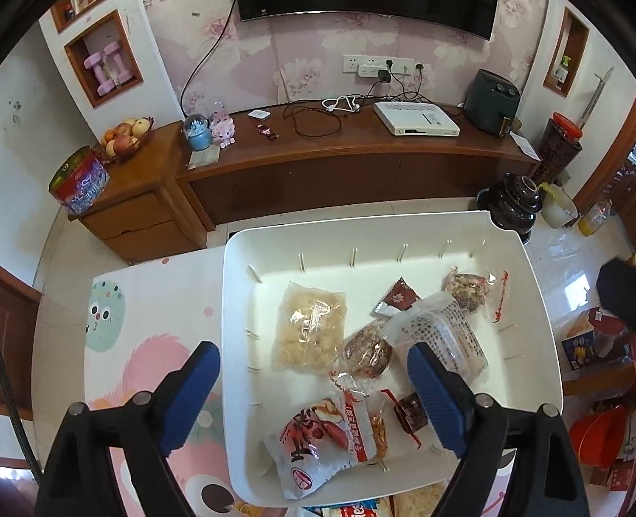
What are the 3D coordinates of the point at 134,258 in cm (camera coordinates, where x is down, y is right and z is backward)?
(-1.6, -86.8, -102.2)

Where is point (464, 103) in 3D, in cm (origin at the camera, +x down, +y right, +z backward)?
(-85.9, 79.9, -107.3)

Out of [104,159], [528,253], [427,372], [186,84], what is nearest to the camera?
[427,372]

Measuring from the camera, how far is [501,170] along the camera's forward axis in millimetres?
1017

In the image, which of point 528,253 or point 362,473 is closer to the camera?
point 362,473

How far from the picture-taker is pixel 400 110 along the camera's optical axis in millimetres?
947

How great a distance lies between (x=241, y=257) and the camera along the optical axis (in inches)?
9.99

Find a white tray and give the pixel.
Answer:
(244, 285)

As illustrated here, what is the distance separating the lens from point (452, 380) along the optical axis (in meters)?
0.077

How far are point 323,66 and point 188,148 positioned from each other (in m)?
0.670

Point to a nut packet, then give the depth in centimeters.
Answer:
(467, 289), 25.7 centimeters

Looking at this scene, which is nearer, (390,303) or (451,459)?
(451,459)

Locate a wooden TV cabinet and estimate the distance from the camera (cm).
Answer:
(355,166), 96.8 cm

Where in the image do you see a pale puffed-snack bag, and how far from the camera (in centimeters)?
(310, 327), 24.7 centimeters

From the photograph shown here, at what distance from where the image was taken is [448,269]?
0.304 metres

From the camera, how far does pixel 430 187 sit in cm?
113.6

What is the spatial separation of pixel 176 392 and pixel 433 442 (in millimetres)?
262

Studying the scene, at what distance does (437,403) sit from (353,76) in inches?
49.28

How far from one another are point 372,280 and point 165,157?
0.837 metres

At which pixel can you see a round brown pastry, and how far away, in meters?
(367, 353), 0.236 meters

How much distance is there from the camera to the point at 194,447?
0.690 feet

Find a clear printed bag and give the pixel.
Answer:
(444,331)

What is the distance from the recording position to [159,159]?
75.1 centimetres
